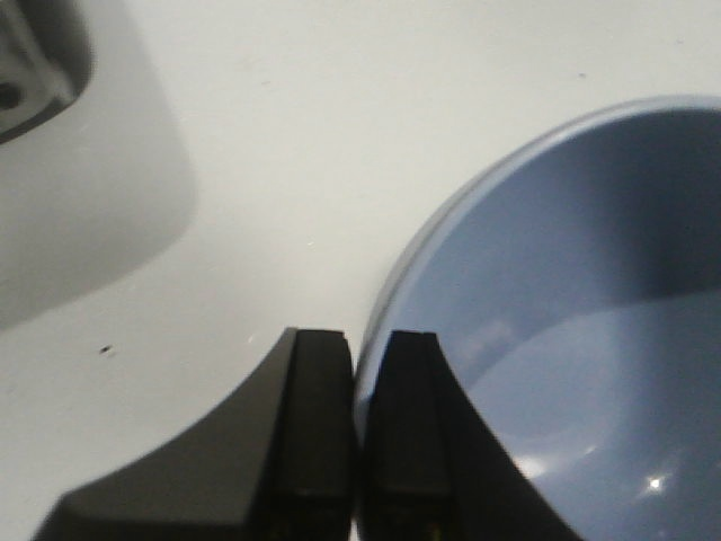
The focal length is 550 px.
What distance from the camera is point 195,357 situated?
1.038 feet

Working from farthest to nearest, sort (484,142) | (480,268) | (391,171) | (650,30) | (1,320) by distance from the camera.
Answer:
(650,30) → (484,142) → (391,171) → (1,320) → (480,268)

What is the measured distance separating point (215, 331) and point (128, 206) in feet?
0.293

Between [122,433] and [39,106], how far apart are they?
0.177 m

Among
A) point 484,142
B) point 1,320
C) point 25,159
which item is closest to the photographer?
point 1,320

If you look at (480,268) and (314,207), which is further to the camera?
(314,207)

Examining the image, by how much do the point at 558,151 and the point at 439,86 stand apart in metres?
0.290

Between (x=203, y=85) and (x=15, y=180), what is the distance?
0.122 m

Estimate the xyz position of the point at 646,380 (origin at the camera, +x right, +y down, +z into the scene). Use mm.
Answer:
(82, 39, 161)

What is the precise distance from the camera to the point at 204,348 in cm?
31.9

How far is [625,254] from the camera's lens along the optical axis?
153 millimetres

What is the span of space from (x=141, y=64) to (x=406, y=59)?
17.8 cm

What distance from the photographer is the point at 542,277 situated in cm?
15.1

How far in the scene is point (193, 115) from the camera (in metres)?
0.348

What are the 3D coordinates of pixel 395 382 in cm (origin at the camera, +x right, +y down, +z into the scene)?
(0.6, 2.4, 9.6)

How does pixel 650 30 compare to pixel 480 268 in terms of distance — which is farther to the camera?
pixel 650 30

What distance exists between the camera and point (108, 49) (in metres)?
0.342

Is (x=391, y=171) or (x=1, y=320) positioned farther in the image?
(x=391, y=171)

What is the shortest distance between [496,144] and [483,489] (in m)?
0.356

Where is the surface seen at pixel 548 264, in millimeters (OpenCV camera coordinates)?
(50, 5, 150)

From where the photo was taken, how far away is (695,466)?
0.508ft

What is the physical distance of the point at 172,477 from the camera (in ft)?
0.220

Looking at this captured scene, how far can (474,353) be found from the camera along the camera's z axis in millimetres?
151
